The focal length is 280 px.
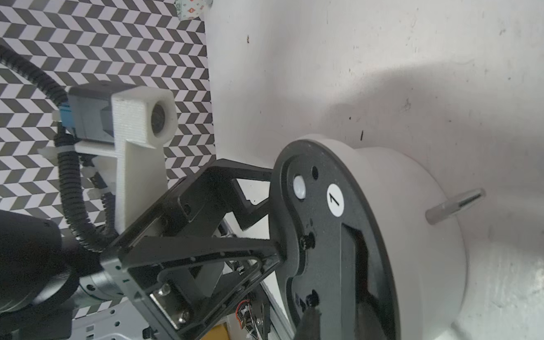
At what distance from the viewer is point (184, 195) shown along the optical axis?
0.712 feet

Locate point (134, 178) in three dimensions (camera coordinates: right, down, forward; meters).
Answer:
(-0.084, 0.005, 0.192)

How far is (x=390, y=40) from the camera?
0.442ft

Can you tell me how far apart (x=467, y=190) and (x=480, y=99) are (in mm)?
35

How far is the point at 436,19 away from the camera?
11.0cm

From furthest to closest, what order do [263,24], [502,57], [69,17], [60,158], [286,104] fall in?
[69,17] > [263,24] > [286,104] > [60,158] > [502,57]

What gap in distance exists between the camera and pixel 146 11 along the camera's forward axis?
1.988ft

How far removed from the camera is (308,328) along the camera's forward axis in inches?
3.18

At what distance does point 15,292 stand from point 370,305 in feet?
0.714

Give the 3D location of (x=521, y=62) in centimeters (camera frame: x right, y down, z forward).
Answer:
(8.6, -3.5, 8.2)

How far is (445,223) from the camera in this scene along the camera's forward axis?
0.104 metres

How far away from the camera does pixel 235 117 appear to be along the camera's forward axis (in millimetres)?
438

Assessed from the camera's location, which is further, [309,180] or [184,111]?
[184,111]

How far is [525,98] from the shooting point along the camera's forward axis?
0.268 feet

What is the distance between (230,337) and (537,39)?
0.738 meters

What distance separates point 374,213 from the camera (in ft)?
0.274

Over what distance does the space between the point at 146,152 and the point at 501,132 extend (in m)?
0.200

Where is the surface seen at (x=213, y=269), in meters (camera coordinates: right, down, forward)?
(-0.036, 0.060, 0.190)

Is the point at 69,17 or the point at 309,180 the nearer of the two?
the point at 309,180

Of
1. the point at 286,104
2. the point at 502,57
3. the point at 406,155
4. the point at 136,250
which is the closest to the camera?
the point at 502,57

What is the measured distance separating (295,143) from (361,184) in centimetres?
4.2

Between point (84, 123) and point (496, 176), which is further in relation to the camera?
point (84, 123)

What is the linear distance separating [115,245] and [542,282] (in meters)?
0.203
